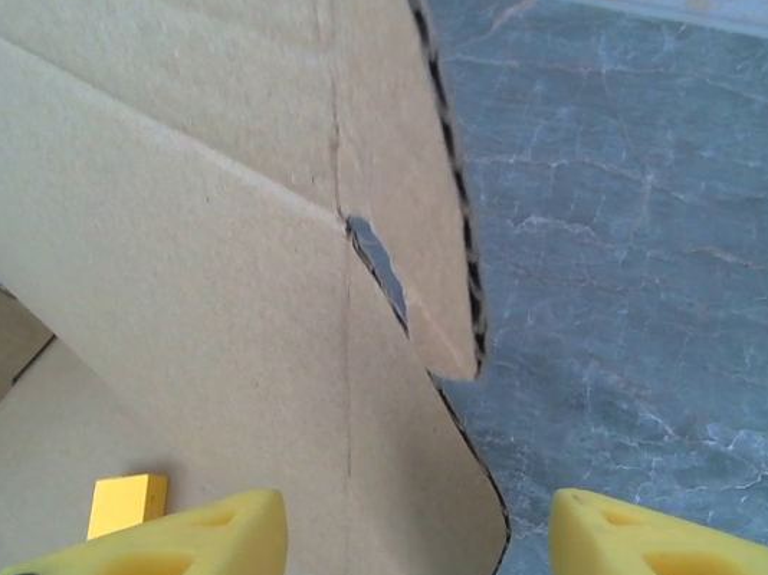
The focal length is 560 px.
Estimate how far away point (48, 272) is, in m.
0.23
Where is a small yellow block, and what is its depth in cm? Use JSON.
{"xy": [127, 502], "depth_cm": 27.5}
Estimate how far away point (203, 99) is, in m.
0.10
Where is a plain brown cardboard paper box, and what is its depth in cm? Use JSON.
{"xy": [171, 132], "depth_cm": 11.1}
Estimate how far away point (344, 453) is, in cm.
13.0
